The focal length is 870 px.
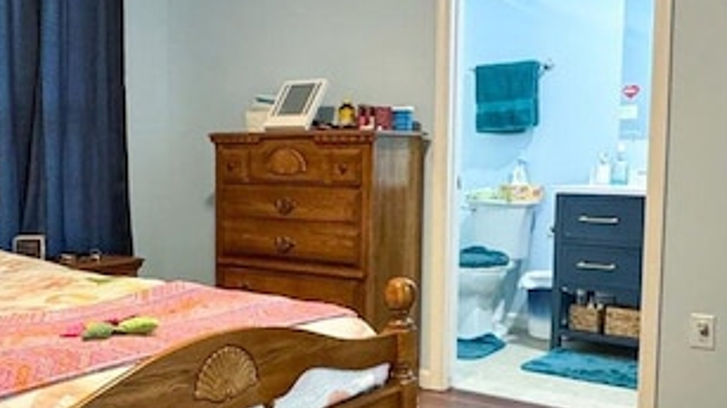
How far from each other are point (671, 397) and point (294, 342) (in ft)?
6.22

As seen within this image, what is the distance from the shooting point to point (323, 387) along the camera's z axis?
89.7 inches

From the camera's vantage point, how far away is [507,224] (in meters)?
5.41

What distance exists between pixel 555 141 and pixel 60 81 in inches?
116

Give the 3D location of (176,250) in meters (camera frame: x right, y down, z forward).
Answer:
(-1.03, 0.25, 4.72)

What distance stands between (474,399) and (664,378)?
78cm

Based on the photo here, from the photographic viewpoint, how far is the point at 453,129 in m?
3.93

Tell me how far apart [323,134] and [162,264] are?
1566 mm

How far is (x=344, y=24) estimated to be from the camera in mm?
4145

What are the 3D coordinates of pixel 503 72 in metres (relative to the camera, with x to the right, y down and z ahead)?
(0.81, -0.79, 5.51)

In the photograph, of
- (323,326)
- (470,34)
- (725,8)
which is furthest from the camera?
(470,34)

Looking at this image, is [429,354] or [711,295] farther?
[429,354]

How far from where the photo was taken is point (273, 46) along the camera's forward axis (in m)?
4.37

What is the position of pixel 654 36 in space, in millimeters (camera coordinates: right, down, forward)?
(1045, -611, 3459)

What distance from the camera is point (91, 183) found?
4.14 metres

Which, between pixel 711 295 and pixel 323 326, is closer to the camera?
pixel 323 326

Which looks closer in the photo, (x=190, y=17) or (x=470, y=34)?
(x=190, y=17)

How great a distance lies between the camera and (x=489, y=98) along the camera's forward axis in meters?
5.54

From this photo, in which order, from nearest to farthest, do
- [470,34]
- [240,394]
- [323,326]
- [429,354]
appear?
1. [240,394]
2. [323,326]
3. [429,354]
4. [470,34]

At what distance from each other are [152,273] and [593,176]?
2.57 meters

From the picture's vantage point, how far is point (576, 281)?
190 inches

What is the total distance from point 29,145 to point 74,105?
348 mm

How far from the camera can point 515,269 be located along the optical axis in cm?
538
